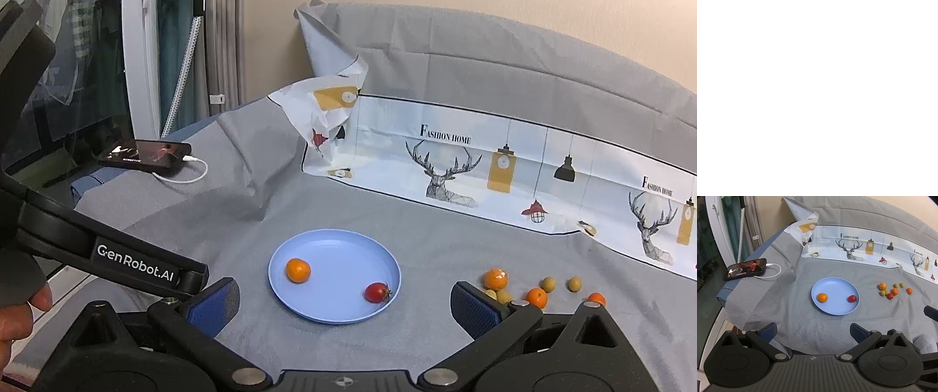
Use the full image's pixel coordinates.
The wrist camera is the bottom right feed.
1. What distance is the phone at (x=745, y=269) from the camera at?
0.292 metres.
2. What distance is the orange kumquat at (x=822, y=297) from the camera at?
0.404 metres.
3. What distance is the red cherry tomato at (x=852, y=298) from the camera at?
0.407 metres.
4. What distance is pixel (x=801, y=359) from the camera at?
0.054 metres.
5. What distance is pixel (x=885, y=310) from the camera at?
0.393 metres.
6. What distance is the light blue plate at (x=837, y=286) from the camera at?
0.467 metres.
